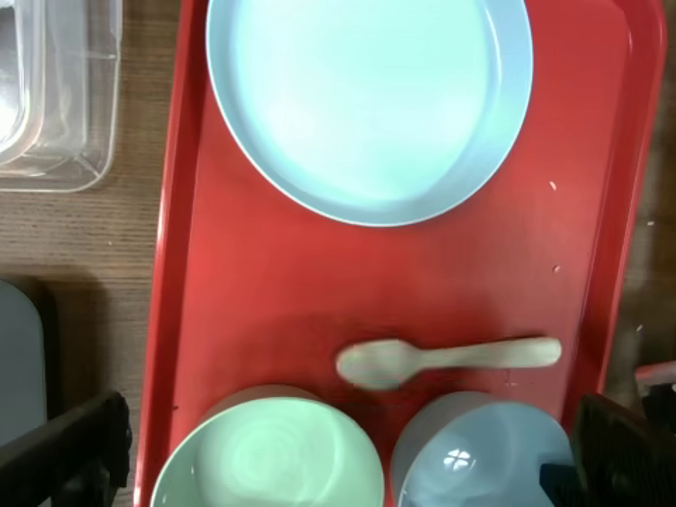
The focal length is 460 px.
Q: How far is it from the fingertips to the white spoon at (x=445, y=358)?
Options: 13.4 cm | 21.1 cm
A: 21.1 cm
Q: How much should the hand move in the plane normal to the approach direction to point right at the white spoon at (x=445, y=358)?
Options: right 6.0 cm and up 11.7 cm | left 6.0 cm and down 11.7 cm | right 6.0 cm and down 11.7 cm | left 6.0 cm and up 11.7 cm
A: right 6.0 cm and down 11.7 cm
